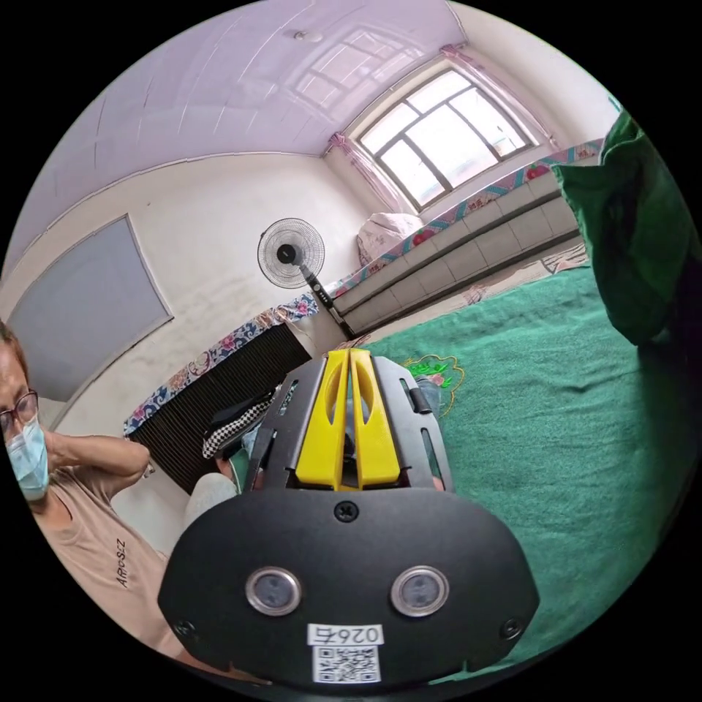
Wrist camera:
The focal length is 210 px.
What's the depth of the spot at (199, 298) in this frame?
~1.36 metres

how about the spot at (280, 210), is it farther than 4 metres from the camera
Answer yes or no.
no

depth from camera for the spot at (212, 317)
~1.40 metres

